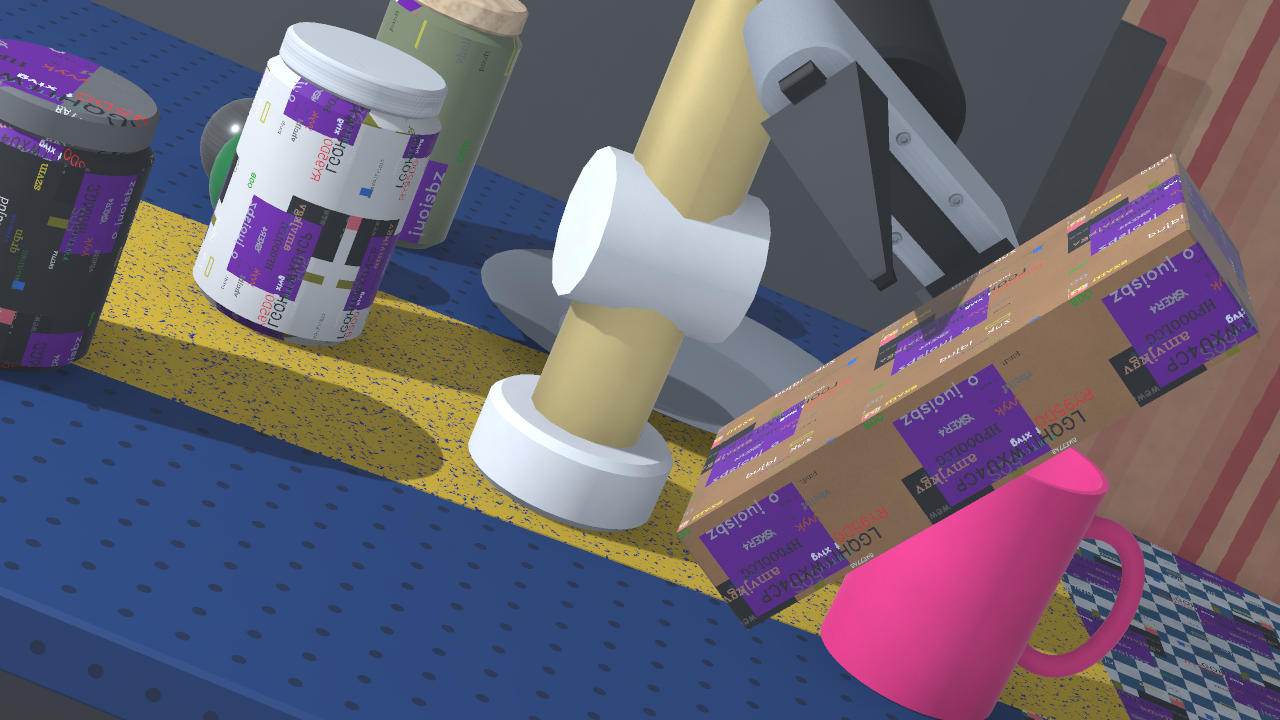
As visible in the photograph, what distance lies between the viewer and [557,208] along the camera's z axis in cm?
142.1

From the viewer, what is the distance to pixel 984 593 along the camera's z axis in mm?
890

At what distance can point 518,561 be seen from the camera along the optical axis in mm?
888

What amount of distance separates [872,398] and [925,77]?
158mm

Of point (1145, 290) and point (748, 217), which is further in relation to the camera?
point (748, 217)

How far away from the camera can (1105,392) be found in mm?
596

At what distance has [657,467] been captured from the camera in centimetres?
95.2

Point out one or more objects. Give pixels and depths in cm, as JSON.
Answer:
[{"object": "box", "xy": [970, 392], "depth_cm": 60.4}, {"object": "mug", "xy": [980, 594], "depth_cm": 89.0}]

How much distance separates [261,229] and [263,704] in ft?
1.080

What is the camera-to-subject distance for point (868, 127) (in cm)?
66.7

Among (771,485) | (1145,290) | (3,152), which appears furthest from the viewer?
(3,152)

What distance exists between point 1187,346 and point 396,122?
0.480 m

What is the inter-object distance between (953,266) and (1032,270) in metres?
0.103

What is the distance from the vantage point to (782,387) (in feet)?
4.040

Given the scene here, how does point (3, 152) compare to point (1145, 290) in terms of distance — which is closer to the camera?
point (1145, 290)

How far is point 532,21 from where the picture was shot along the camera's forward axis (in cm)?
147.1

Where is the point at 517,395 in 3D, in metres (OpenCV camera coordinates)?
(-0.055, 0.016, 0.961)

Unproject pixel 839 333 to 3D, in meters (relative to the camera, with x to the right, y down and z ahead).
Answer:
(0.132, -0.018, 1.417)
